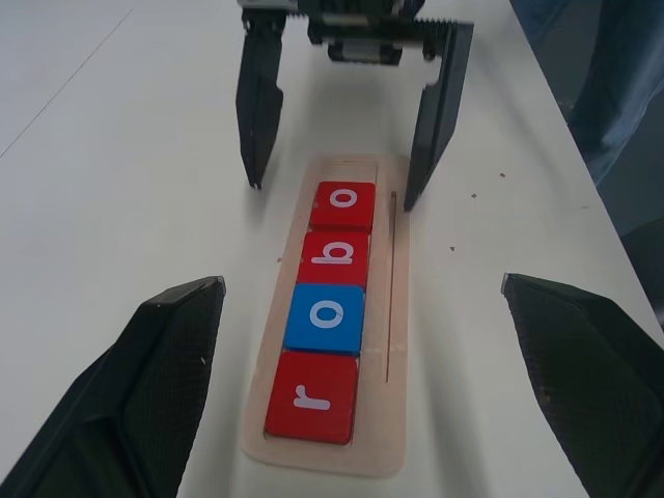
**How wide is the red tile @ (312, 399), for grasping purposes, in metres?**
0.028m

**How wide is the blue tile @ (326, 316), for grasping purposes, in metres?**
0.028m

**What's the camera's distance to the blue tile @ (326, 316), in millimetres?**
153mm

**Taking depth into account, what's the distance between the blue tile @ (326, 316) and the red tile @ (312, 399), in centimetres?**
3.1cm

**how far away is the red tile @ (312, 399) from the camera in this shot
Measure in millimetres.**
136mm

